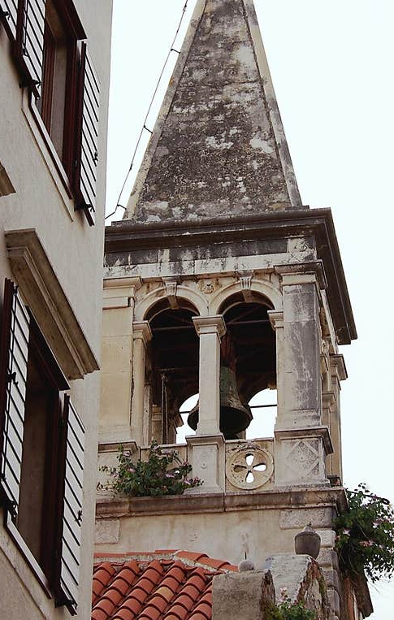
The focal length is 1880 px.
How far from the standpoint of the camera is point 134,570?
1581 cm

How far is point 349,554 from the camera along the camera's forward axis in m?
21.2

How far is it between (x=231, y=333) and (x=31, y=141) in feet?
40.8

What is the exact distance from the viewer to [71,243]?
12.5 m

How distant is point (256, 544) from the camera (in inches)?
823

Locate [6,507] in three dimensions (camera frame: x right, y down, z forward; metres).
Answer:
(-1.04, 1.07, 10.23)

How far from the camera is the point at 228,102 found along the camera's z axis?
25248 millimetres

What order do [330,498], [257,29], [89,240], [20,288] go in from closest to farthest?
1. [20,288]
2. [89,240]
3. [330,498]
4. [257,29]

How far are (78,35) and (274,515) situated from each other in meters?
9.10

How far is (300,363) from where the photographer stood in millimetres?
22268

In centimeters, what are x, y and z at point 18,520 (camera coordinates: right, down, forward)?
(-105, 123, 1106)

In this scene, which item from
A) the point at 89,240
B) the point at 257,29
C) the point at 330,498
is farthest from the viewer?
the point at 257,29

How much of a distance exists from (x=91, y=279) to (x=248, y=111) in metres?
12.3

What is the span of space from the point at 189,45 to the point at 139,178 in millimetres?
2770

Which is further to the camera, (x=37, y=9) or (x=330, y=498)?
(x=330, y=498)

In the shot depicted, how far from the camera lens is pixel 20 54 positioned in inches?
447

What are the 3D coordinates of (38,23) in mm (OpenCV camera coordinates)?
(-1010, -1828, 11957)

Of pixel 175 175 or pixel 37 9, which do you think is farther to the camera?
pixel 175 175

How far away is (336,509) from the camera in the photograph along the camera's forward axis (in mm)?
21237

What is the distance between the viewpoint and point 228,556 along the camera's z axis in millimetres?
20901

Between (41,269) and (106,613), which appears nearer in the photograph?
(41,269)

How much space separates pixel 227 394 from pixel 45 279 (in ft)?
37.1

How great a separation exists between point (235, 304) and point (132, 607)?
28.8 ft
